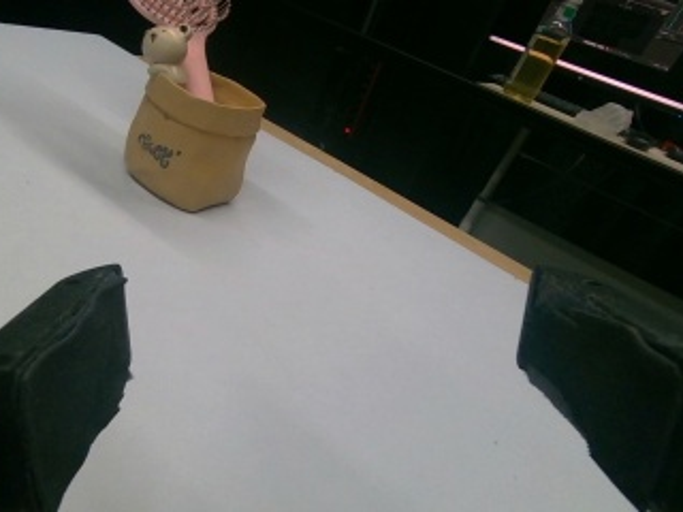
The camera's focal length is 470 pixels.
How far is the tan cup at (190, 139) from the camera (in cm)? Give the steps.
Real size ≈ 7.7 cm
Endpoints: (134, 122), (246, 156)
Size in pixels = sqrt((246 - 134)^2 + (156 - 122)^2) = 117 px
Distance from the camera = focal length * real size / size in pixels = 470 * 7.7 / 117 = 30.9 cm
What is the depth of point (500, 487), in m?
0.202
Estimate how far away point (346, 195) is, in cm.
43.6
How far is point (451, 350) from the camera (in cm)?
27.7
